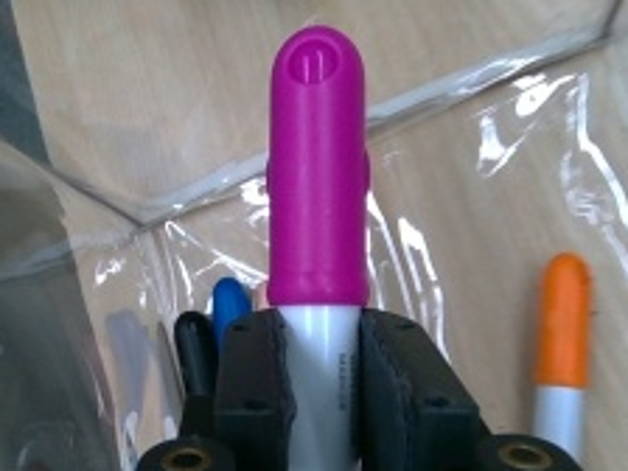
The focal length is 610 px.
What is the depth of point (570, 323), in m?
0.206
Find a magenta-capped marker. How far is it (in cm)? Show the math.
Pixel: (318, 169)
Edge pixels: (270, 165), (368, 165)
Apparent size = 368 - 270 = 98 px
Physical size ≈ 1.8 cm
Depth = focal length × physical size / apparent size = 610 × 1.8 / 98 = 11.2 cm
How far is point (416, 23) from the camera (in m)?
0.249
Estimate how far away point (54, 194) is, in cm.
28.1
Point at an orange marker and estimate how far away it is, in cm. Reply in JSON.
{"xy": [562, 365], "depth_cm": 20.5}
